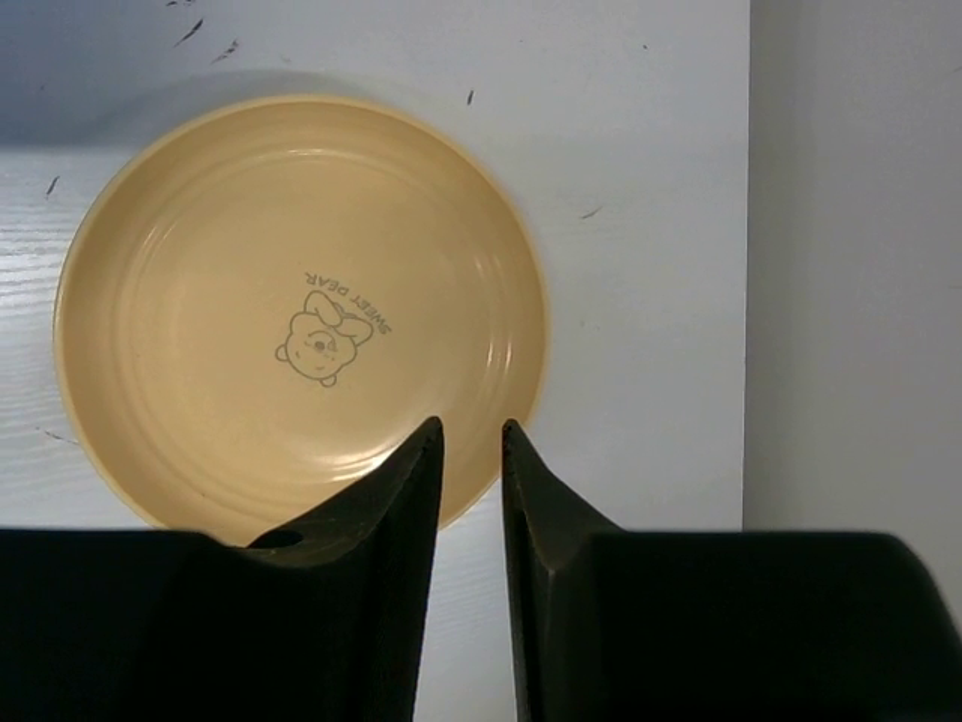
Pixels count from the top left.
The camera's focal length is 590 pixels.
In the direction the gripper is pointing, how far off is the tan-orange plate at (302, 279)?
~10.9 cm
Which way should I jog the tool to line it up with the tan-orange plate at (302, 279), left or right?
left
